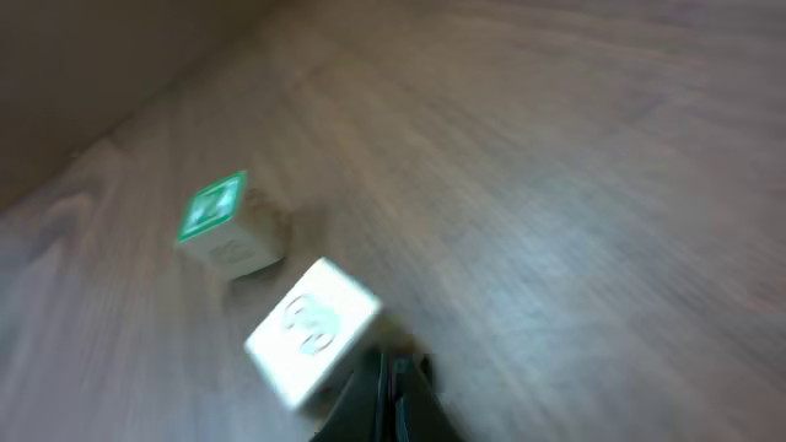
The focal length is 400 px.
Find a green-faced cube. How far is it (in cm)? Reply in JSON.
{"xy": [227, 227], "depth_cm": 15.3}
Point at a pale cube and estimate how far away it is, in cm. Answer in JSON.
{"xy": [312, 332], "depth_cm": 8.4}
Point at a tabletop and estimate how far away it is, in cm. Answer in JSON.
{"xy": [590, 146], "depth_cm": 13.0}
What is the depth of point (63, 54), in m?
0.425
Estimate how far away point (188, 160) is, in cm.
29.4
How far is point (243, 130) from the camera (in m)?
0.278
